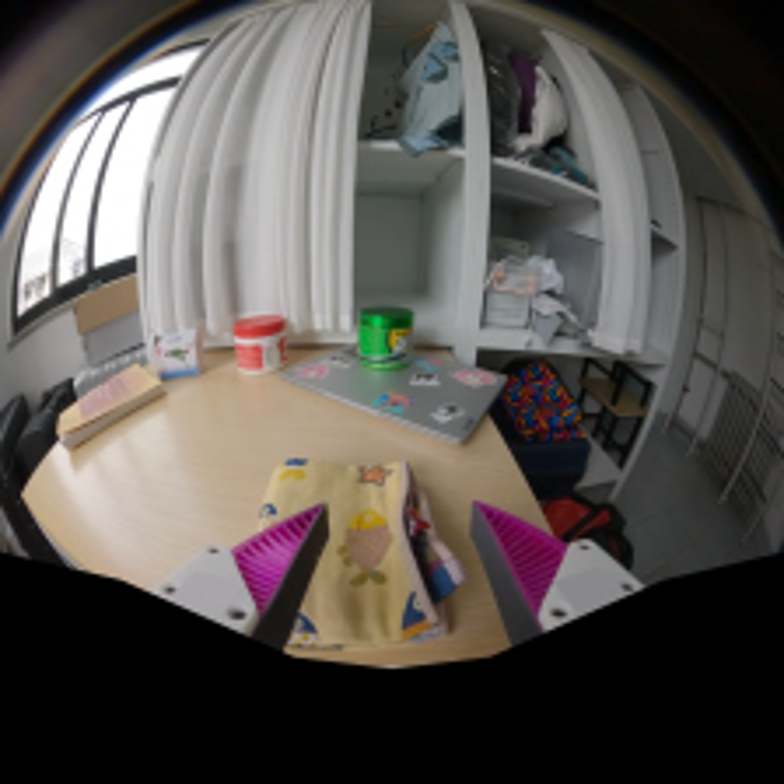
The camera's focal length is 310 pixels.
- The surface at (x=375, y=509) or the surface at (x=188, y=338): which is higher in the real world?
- The one that's higher is the surface at (x=188, y=338).
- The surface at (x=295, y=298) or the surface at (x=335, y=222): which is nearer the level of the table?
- The one that's lower is the surface at (x=295, y=298).
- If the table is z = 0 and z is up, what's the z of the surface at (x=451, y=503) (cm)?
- Measured up from the table, the surface at (x=451, y=503) is at 0.0 cm.
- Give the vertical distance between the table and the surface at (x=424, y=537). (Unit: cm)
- Measured up from the table, the surface at (x=424, y=537) is at 2.0 cm.
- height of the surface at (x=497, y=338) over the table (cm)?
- The surface at (x=497, y=338) is 2.9 cm above the table.
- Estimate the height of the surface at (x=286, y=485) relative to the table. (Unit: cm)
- Relative to the table, the height of the surface at (x=286, y=485) is 2.3 cm.
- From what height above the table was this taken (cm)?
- The camera is 20.4 cm above the table.
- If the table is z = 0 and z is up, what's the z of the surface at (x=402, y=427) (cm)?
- Relative to the table, the height of the surface at (x=402, y=427) is 0.0 cm.
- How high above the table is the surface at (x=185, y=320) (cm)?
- Relative to the table, the height of the surface at (x=185, y=320) is 9.3 cm.
